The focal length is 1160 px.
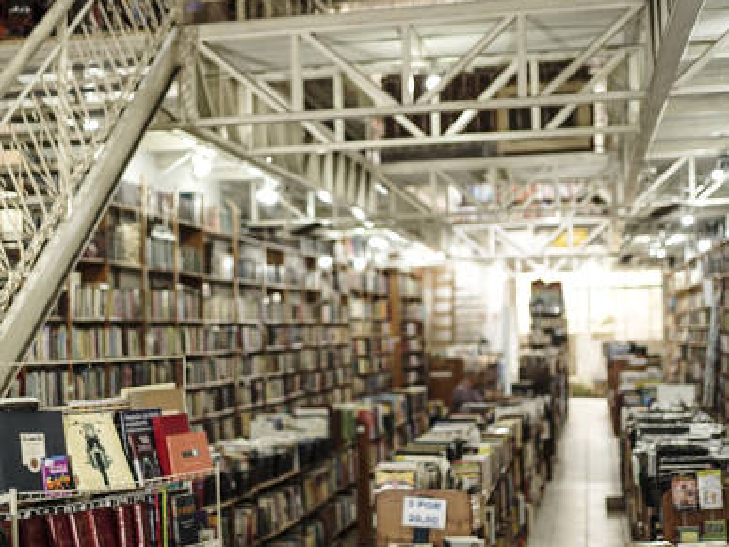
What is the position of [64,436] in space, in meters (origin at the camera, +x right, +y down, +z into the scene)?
(-1.09, 0.59, 4.12)

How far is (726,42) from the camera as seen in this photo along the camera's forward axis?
6239 mm

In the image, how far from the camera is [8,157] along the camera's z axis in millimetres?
6042

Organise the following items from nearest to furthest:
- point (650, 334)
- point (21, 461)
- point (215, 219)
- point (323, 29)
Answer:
point (21, 461)
point (323, 29)
point (215, 219)
point (650, 334)

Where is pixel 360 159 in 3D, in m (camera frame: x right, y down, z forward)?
(-0.05, -1.06, 10.98)

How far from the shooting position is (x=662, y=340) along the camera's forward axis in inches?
1099

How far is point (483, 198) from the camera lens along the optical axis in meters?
19.4

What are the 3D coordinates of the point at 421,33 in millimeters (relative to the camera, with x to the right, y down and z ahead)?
(345, -1514, 7544)

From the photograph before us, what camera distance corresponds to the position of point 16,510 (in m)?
3.93

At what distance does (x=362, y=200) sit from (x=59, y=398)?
584 cm

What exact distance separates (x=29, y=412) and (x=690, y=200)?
896 cm

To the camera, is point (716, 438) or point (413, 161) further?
point (413, 161)

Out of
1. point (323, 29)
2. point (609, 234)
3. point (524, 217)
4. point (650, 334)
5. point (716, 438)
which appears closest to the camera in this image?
point (323, 29)

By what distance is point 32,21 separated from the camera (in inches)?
322

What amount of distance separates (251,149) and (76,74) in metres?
1.64

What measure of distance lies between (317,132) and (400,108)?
144cm

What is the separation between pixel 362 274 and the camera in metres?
17.3

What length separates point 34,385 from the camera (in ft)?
21.4

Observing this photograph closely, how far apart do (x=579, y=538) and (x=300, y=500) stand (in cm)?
393

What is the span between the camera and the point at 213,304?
9832 millimetres

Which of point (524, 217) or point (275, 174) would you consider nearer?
point (275, 174)

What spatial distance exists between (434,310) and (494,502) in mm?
17999

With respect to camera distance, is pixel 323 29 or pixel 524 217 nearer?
pixel 323 29
